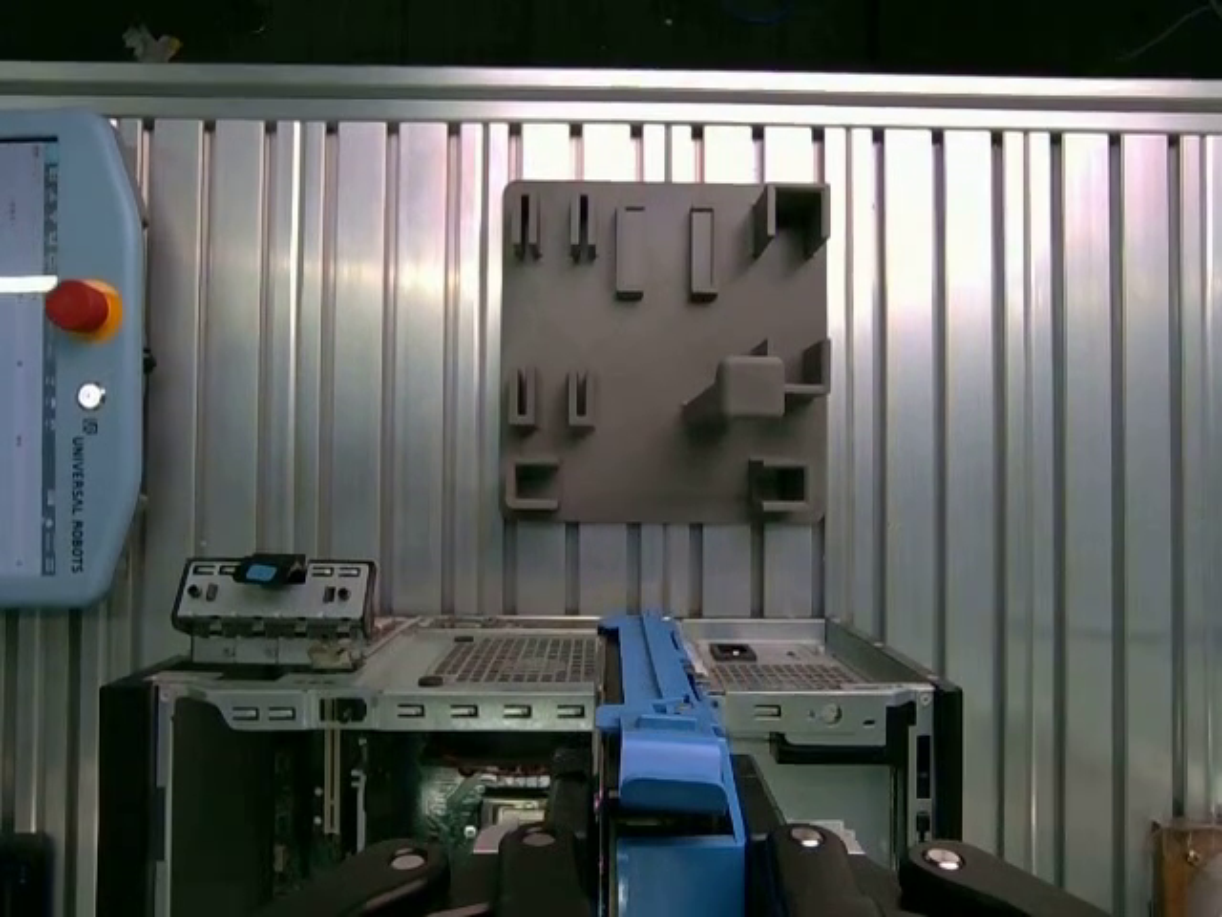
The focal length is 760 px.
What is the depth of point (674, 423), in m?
0.479
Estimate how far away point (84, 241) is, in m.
0.441
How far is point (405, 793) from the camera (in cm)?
45.4
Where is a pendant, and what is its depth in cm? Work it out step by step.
Location: (60, 383)
Endpoints: (72, 111), (72, 606)
Apparent size = 606 - 111 = 495 px
True size: about 29.2 cm
Depth = focal length * true size / apparent size = 760 * 29.2 / 495 = 44.8 cm
